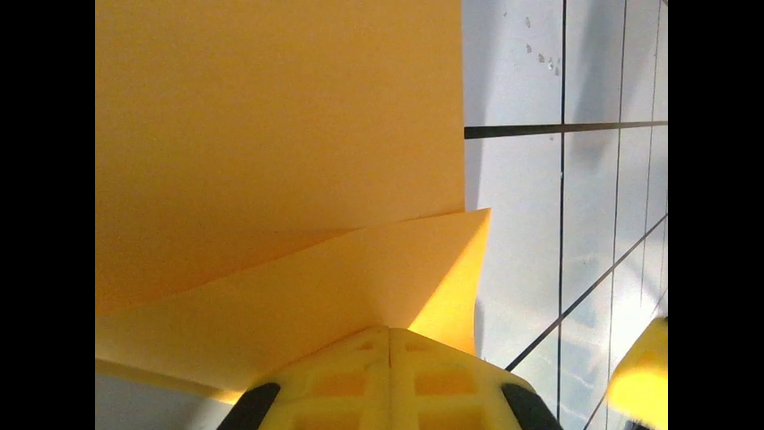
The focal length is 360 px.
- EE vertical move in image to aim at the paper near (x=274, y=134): up
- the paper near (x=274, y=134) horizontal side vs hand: left
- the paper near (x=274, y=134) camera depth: 6.9 cm
